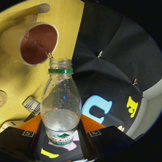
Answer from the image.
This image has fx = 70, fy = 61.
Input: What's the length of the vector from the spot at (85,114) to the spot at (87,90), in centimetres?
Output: 25.0
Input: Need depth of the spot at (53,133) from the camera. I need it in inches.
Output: 3.2
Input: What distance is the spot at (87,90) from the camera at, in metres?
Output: 0.703
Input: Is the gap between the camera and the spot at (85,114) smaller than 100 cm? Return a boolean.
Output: true
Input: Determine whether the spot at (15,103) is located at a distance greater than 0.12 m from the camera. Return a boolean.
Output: true
